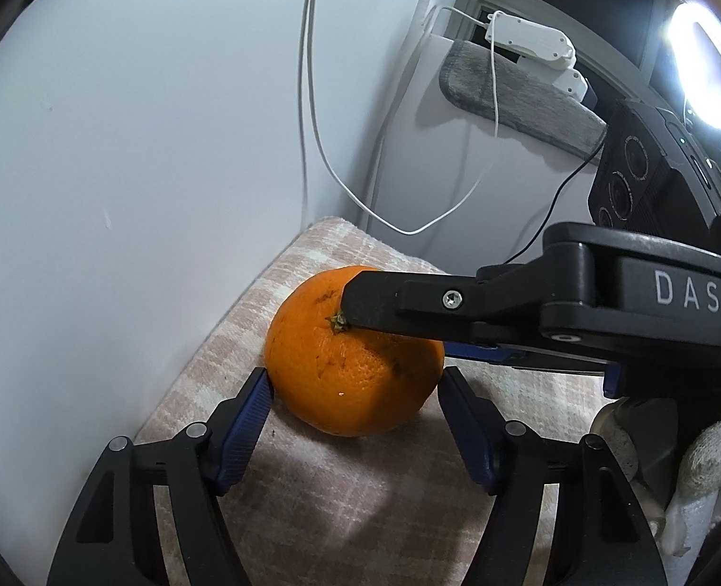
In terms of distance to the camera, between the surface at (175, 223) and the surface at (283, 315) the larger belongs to the surface at (283, 315).
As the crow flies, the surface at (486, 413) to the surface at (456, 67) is 32.4 centimetres.
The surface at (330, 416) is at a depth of 9.6 centimetres.
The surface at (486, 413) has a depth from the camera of 7.9 centimetres.
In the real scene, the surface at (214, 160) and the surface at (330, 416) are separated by 10.2 centimetres, point to point.
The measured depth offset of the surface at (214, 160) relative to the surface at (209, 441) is 2.2 centimetres.
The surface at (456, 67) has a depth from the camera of 23.0 centimetres.
